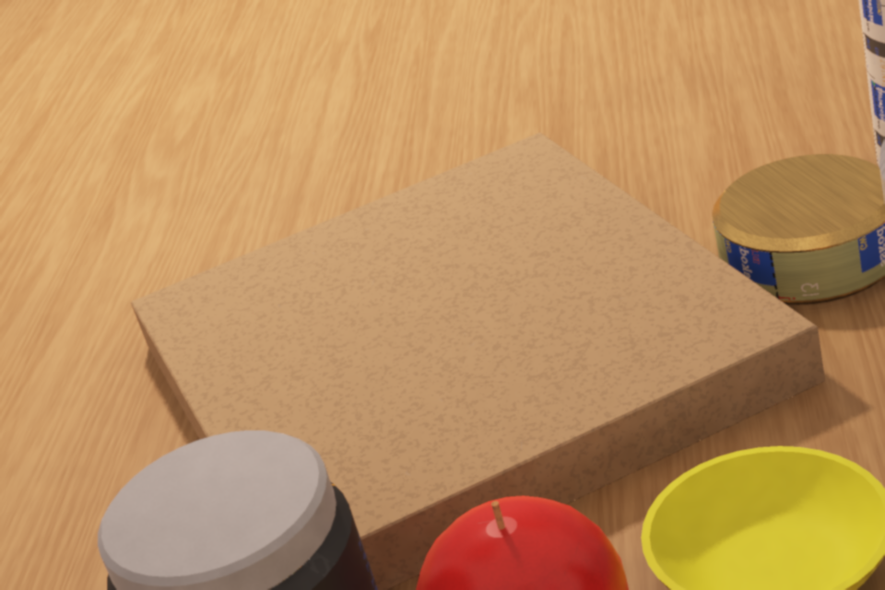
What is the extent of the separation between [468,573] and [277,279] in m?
0.307

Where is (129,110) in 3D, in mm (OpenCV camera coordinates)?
(-219, -129, 1127)

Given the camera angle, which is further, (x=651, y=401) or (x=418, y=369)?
(x=418, y=369)

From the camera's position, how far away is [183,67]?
117.3cm

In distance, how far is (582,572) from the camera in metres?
0.523

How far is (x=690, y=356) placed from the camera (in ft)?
2.164

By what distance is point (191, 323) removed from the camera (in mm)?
784

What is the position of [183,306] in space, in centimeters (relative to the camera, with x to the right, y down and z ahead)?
(-12.9, 0.6, 80.0)

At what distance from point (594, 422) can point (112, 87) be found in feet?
2.129

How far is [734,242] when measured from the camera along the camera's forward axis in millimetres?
724

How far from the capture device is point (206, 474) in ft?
1.707

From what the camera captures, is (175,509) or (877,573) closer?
(175,509)

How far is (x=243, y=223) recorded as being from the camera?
0.930m

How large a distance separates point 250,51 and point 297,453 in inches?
27.43

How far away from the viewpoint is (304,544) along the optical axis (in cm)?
48.9

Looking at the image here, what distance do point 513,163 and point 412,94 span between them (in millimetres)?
201

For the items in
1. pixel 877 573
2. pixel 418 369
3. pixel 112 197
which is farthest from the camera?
pixel 112 197
